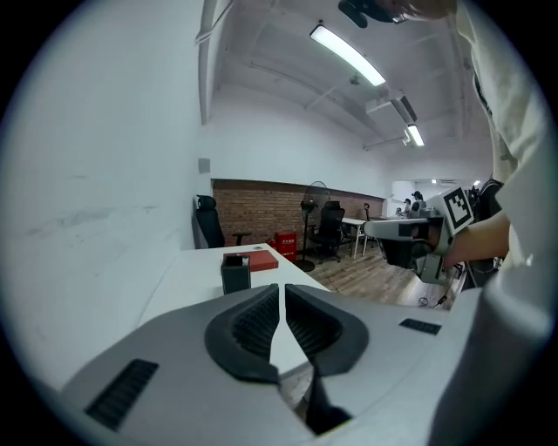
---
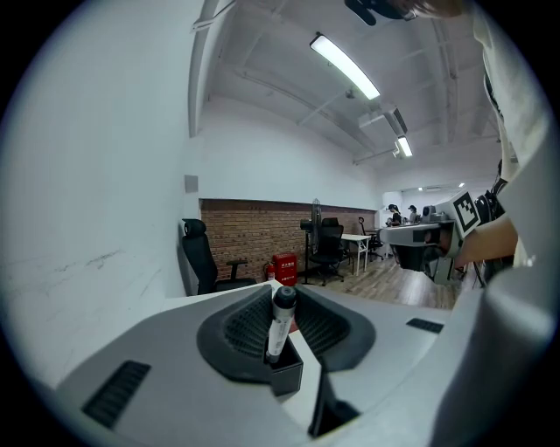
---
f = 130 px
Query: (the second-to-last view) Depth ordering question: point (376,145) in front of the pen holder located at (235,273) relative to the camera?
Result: No.
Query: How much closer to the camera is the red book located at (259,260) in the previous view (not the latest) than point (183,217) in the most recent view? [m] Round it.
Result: 0.6
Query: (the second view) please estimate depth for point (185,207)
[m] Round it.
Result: 1.3
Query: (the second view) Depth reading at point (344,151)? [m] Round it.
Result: 3.1
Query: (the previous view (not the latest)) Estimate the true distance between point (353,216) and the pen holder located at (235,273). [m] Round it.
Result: 3.7
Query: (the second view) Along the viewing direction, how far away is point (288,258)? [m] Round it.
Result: 2.0
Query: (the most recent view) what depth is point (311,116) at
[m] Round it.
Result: 2.0
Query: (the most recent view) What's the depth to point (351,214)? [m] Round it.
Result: 3.4
